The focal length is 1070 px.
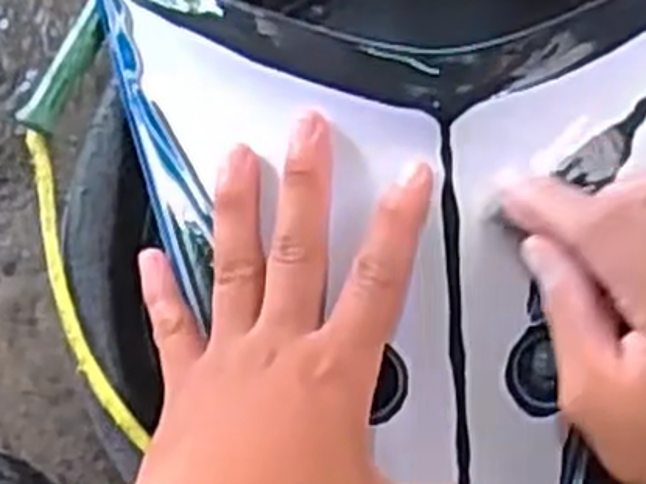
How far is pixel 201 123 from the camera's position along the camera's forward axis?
1.440 ft

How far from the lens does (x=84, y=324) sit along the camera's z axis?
17.59 inches

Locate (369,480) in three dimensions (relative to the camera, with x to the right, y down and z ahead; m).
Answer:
(0.017, 0.084, 0.369)

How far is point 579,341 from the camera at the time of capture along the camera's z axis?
37.1 centimetres

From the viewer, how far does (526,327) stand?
15.98 inches

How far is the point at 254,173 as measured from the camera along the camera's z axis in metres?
0.42

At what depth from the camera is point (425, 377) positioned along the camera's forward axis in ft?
1.34

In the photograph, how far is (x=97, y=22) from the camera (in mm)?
468

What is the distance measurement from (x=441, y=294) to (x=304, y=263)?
0.05m

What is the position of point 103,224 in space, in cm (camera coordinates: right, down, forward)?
(-8.9, -0.6, 45.6)

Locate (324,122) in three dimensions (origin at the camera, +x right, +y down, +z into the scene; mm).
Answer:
(2, -45, 411)

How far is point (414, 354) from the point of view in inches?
16.12

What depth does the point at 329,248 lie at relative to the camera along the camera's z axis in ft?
1.38
